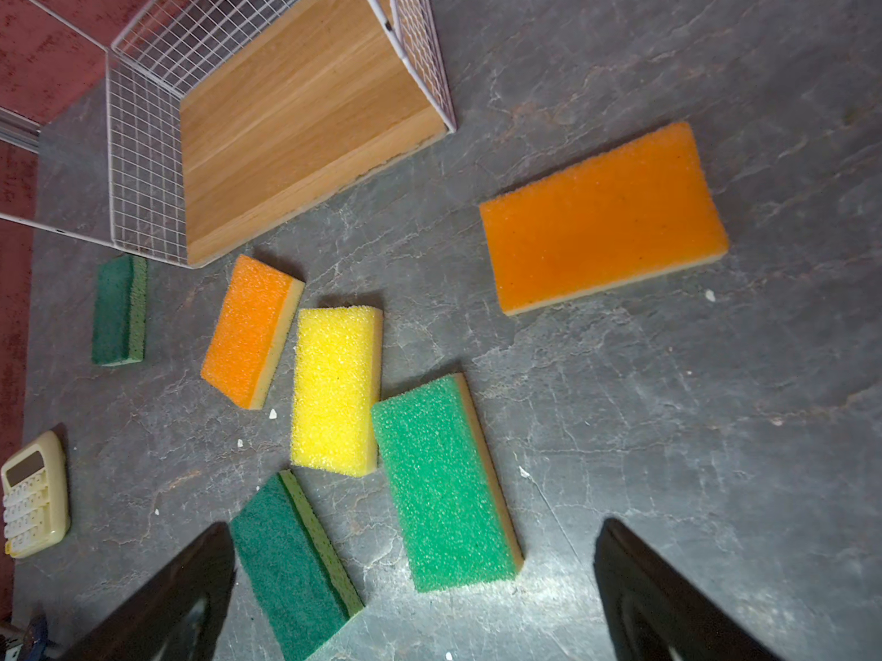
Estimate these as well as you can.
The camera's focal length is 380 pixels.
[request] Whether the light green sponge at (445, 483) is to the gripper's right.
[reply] yep
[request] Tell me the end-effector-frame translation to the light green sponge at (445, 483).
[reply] right 2.5 cm, down 10.3 cm, forward 11.2 cm
